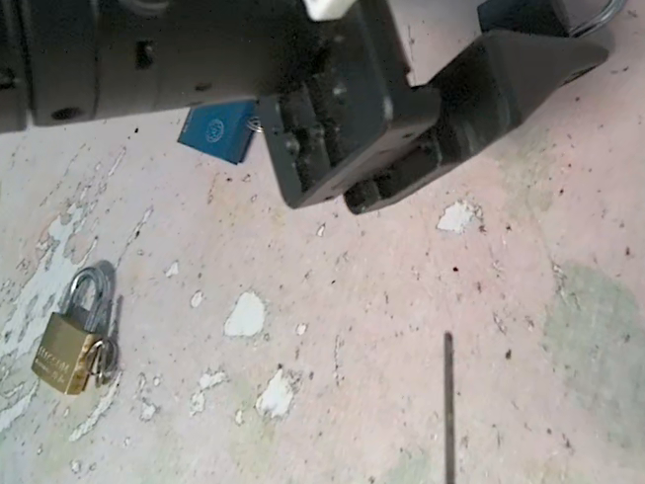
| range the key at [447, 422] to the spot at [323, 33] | 4.5 inches |
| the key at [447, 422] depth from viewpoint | 7.9 inches |
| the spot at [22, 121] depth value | 5.3 inches |
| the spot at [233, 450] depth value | 10.8 inches |
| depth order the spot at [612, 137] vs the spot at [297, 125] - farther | the spot at [612, 137] |
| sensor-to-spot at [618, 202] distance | 7.5 inches |
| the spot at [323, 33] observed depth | 5.7 inches |
